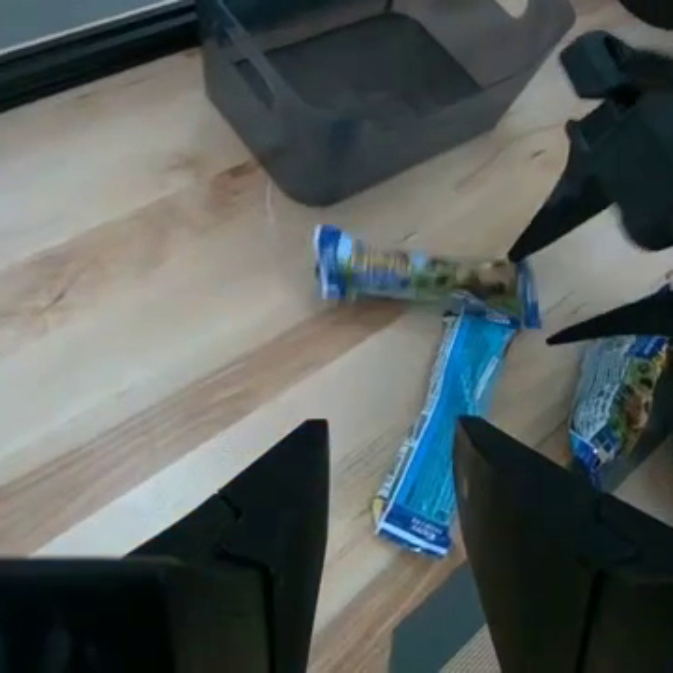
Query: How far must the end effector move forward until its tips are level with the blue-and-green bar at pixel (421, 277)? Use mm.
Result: 223 millimetres
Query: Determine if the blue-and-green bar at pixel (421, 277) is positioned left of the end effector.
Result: no
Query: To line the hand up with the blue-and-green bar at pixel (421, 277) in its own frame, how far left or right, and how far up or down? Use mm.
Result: 32 millimetres to the right; 23 millimetres down
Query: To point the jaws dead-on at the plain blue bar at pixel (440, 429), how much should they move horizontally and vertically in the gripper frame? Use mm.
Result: 37 millimetres to the right; 82 millimetres down
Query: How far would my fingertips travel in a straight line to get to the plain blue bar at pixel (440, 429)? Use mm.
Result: 185 millimetres
